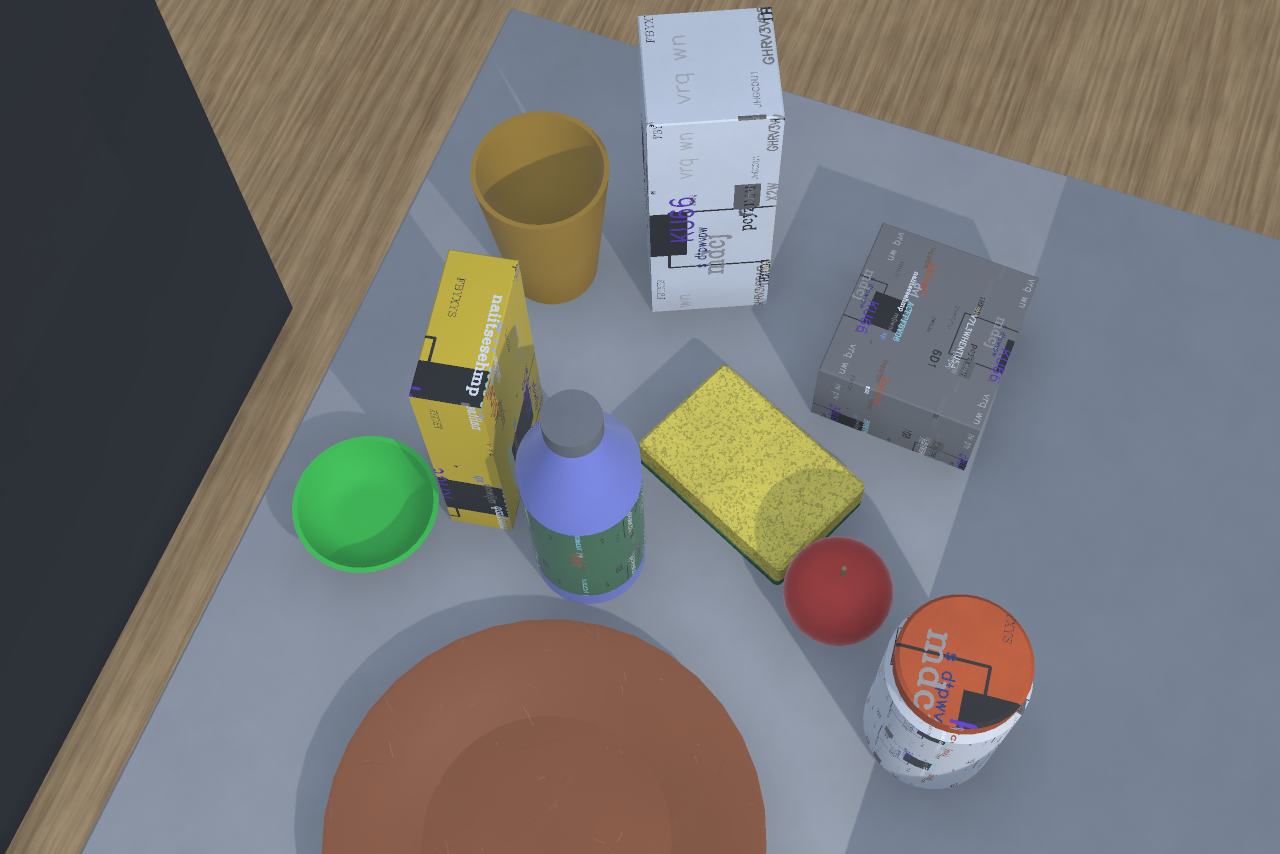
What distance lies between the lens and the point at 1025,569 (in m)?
0.94

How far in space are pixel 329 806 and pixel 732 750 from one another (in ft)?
0.70

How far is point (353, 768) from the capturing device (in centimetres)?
87.9

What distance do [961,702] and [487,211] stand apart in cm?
36.9

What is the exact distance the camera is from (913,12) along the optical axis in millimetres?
1896

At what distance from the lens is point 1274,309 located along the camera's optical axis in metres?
1.00

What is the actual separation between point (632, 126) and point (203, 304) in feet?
2.08

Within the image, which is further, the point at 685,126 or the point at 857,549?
the point at 857,549

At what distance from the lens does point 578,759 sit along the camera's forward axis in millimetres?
895

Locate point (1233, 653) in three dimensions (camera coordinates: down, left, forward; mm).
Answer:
(125, -328, 915)

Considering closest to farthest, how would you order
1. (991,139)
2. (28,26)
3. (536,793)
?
1. (536,793)
2. (28,26)
3. (991,139)

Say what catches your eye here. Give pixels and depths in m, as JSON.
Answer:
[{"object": "bottle", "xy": [583, 499], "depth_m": 0.809}]

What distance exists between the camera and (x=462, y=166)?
3.464 feet

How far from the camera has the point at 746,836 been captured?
861mm

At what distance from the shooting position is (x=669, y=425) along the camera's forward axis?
94.8cm

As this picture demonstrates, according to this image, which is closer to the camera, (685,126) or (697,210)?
(685,126)

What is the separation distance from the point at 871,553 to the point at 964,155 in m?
0.30

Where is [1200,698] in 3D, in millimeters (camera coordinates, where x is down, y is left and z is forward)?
(148, -306, 905)
